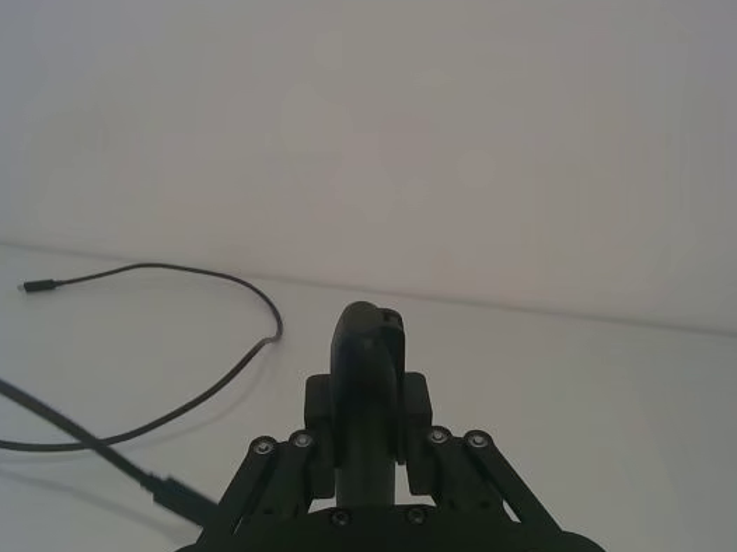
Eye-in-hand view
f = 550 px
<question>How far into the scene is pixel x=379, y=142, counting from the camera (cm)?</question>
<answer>around 50 cm</answer>
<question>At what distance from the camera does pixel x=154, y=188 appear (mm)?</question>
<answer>around 557 mm</answer>
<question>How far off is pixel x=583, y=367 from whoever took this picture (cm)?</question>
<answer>around 45 cm</answer>
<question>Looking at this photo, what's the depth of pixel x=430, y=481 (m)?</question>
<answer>around 0.15 m</answer>
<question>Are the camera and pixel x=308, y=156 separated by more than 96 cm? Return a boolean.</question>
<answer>false</answer>
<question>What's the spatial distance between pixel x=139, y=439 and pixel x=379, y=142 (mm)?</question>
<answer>around 317 mm</answer>
